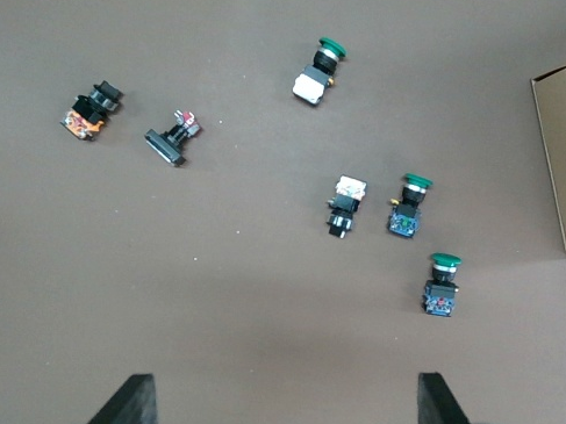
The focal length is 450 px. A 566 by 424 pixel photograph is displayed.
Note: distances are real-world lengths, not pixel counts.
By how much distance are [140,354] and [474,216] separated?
491 millimetres

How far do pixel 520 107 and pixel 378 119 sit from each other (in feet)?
0.61

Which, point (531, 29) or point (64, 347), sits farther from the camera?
point (64, 347)

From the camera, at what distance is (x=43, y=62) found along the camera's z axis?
611mm

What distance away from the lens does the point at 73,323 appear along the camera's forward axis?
628 mm

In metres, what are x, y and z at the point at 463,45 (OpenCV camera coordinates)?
(0.233, -0.215, 0.570)

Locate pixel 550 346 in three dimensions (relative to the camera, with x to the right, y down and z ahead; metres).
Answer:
(0.366, 0.185, 0.582)

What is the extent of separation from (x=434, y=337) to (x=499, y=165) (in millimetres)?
246

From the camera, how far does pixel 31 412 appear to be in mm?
640

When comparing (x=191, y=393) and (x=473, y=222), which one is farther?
(x=191, y=393)

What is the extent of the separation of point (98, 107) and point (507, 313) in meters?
0.60

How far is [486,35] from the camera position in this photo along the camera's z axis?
567mm

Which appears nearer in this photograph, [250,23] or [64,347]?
[250,23]

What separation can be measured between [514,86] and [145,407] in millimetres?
591

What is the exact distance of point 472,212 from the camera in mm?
580

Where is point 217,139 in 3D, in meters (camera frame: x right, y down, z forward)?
(-0.084, -0.094, 0.600)

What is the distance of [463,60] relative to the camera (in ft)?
1.87

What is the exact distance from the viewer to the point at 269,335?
60.9 centimetres

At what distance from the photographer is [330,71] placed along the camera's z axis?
1.879 feet

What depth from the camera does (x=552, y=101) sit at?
52.8 cm

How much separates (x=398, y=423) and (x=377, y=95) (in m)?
0.45
